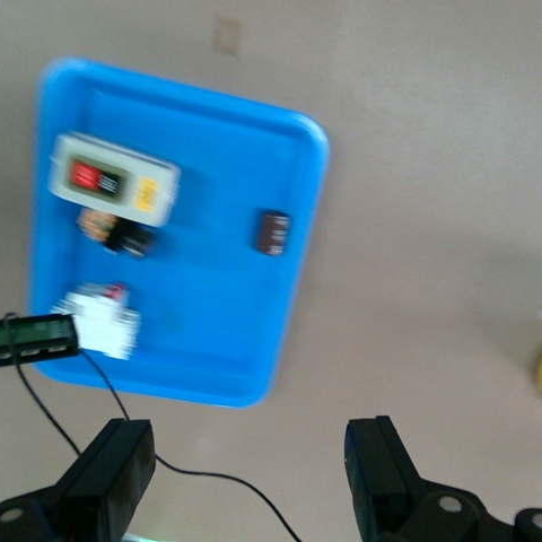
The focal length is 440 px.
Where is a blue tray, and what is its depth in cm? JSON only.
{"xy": [212, 298], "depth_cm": 49.2}
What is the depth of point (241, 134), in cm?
43.1
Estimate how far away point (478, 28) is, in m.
0.411
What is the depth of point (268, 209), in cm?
45.9
